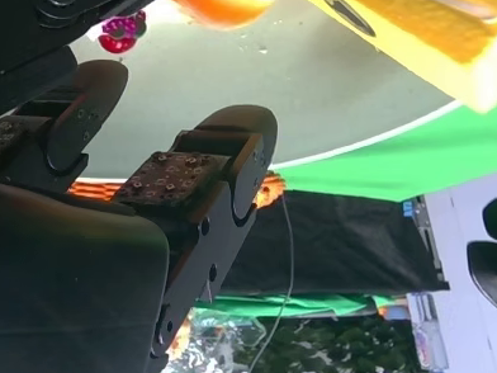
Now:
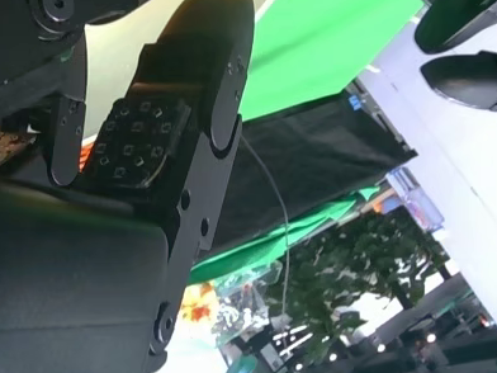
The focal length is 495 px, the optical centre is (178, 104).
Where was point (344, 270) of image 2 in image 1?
[321, 352]
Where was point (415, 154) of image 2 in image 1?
[446, 287]
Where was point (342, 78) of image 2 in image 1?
[407, 190]
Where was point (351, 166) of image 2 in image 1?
[376, 270]
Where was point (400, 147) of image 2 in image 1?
[434, 273]
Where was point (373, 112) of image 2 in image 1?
[422, 226]
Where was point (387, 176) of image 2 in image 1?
[407, 295]
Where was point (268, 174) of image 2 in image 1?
[290, 240]
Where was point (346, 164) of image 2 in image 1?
[372, 265]
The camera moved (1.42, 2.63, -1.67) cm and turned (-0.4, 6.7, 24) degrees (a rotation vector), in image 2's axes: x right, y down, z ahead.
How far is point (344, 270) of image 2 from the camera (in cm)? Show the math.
In image 1: (321, 352)
Lens distortion: small
Corrected for the turn = (321, 352) rotated by (0.4, -6.7, -24) degrees = (345, 274)
Disparity in y = 274 − 270 = 4 px, too small to triangulate
Depth by eye ≈ 386.4 cm
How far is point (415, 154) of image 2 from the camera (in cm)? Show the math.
In image 1: (446, 287)
Lens distortion: small
Corrected for the turn = (446, 287) rotated by (0.4, -6.7, -24) degrees = (423, 167)
Disparity in y = 167 − 154 = 13 px
Pixels from centre = 167 − 104 = 63 px
Depth = (focal length × move down − pixels from centre × move ahead) ÷ disparity = (495 × 2.63 − 63 × (-1.67)) ÷ 13 = (1301.85 − (-105.21)) ÷ 13 = 1407.06 ÷ 13 = 108.2 cm
